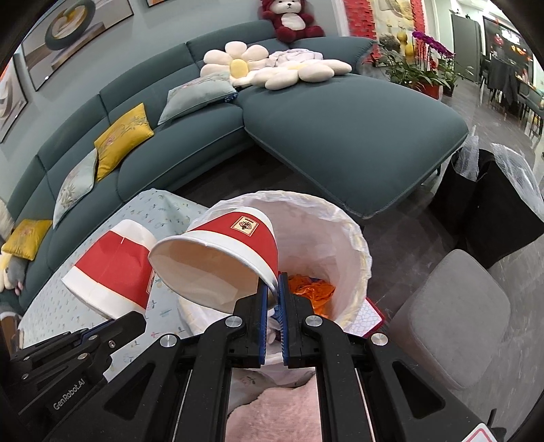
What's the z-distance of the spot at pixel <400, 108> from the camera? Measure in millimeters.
Approximately 536 mm.
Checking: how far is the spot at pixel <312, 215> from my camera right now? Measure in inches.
Roughly 12.1 in from the viewpoint.
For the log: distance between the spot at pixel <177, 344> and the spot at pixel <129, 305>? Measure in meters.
roughly 0.096 m
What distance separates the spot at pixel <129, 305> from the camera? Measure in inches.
That's 4.9 in.
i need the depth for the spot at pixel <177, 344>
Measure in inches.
Somewhere near 2.5 in.
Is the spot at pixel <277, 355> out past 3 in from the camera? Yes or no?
yes
